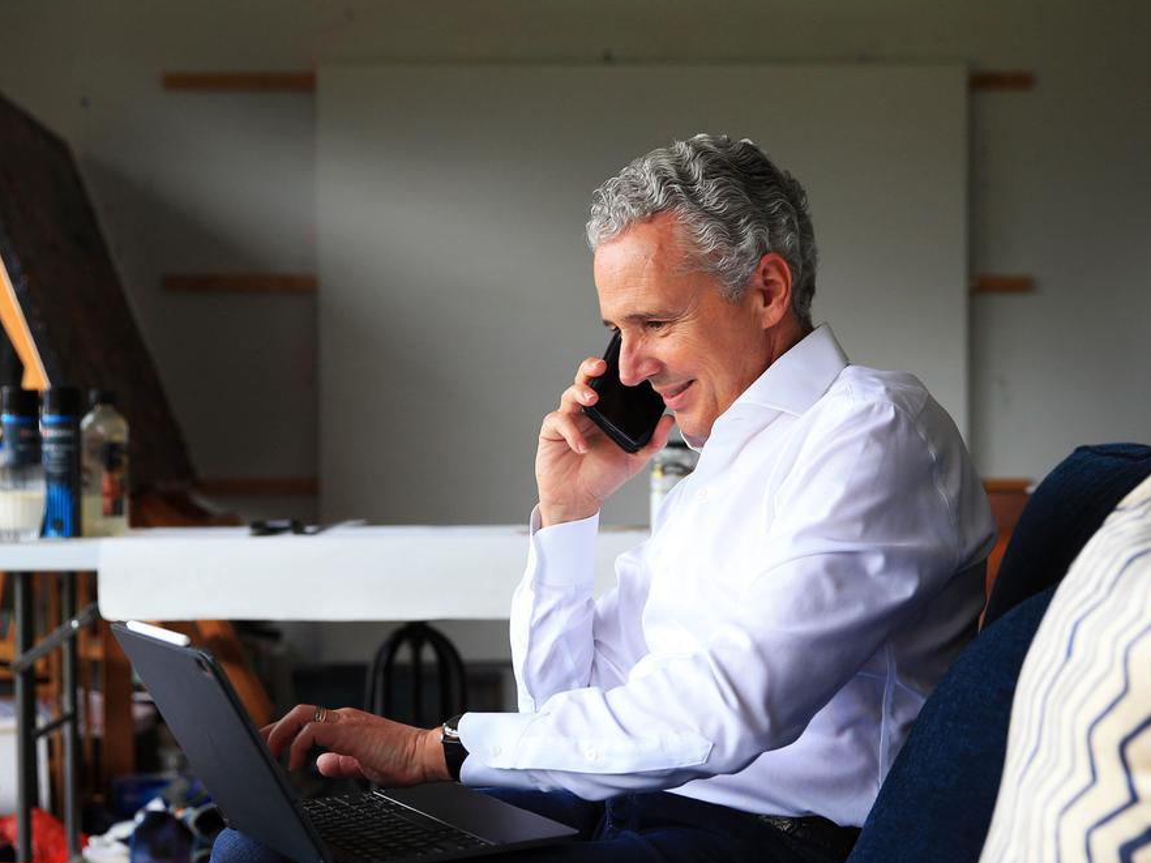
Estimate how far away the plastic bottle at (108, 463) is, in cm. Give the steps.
Opposite edges: (105, 393), (104, 536)
Physical size ≈ 29.6 cm
Size in pixels = sqrt((105 - 104)^2 + (536 - 393)^2) = 143 px
Focal length ≈ 1390 px
Depth = focal length * physical size / size in pixels = 1390 * 29.6 / 143 = 287.7 cm
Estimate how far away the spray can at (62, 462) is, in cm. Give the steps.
Opposite edges: (60, 386), (60, 538)
Physical size ≈ 29.3 cm
Size in pixels = 538 - 386 = 152 px
Depth = focal length * physical size / size in pixels = 1390 * 29.3 / 152 = 267.9 cm
